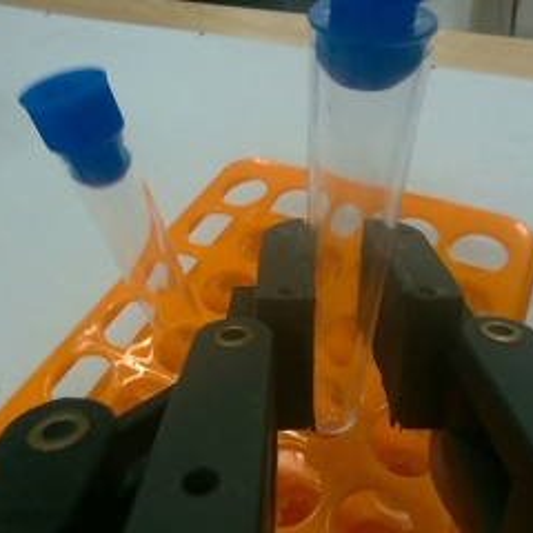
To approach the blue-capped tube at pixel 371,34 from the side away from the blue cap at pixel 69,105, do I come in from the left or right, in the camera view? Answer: right
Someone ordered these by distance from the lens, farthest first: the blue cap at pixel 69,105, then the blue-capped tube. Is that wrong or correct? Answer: correct
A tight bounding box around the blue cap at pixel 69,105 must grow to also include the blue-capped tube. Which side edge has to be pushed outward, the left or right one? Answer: right
